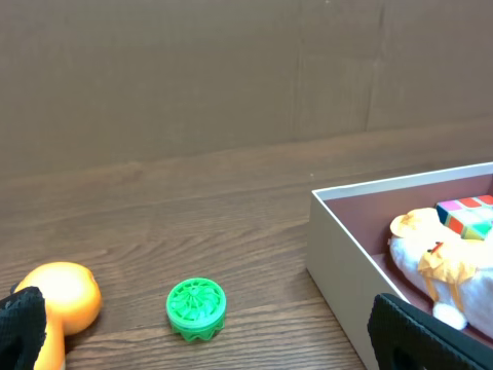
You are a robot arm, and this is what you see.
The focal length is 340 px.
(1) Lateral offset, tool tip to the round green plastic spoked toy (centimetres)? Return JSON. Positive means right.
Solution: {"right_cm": -1.1}
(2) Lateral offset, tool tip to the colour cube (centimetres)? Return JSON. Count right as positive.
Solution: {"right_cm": 23.8}
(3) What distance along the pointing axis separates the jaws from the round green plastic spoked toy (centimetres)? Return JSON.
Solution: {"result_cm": 14.5}
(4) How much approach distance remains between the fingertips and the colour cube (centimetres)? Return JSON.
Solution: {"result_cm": 18.8}
